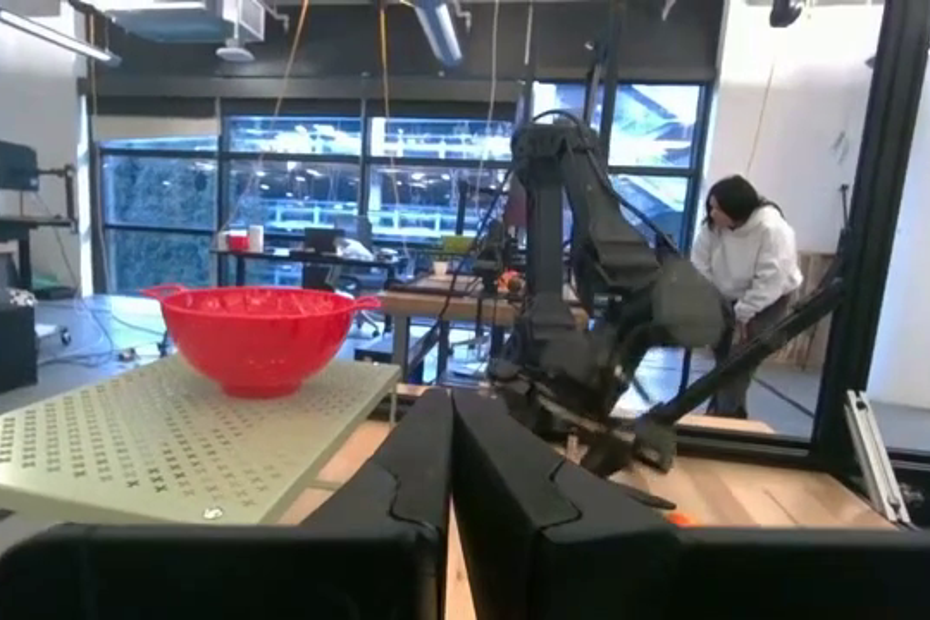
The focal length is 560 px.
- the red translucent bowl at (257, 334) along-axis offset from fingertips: 23.5 cm
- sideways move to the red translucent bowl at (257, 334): 10.6 cm to the left
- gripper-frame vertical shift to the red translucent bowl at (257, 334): 7.9 cm down
